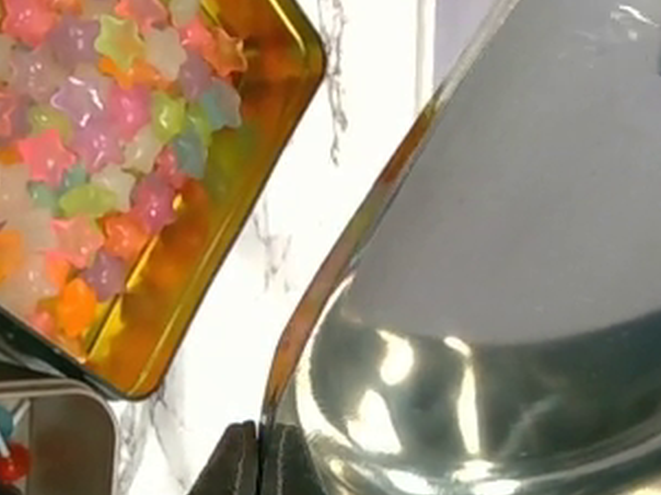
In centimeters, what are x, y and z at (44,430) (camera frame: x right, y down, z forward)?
(-10.6, 6.8, 31.0)

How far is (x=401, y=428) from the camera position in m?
0.167

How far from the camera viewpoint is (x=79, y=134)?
323 mm

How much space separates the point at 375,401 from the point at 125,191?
20.8cm

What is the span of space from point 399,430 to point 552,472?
0.135ft

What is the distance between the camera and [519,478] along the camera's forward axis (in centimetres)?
18.3

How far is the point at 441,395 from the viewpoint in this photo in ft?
0.544

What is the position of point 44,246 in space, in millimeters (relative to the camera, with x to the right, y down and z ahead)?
(-104, 0, 311)

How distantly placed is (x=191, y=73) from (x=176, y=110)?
0.69 inches

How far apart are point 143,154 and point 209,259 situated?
0.172 ft

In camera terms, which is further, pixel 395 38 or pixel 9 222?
pixel 395 38

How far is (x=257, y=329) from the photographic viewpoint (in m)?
0.424

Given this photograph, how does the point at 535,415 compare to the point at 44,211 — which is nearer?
the point at 535,415

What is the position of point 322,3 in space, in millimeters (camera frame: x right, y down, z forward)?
(-4, -123, 448)

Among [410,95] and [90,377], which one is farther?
[410,95]

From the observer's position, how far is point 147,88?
1.134 feet

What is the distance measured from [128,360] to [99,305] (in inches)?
1.21

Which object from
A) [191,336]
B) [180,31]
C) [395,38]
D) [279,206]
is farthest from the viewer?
[395,38]

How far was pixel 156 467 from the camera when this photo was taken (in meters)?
0.378

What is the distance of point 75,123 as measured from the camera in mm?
321

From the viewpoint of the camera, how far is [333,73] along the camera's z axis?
0.458 meters

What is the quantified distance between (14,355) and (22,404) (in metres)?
0.029

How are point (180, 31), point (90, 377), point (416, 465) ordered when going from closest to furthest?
point (416, 465) → point (90, 377) → point (180, 31)
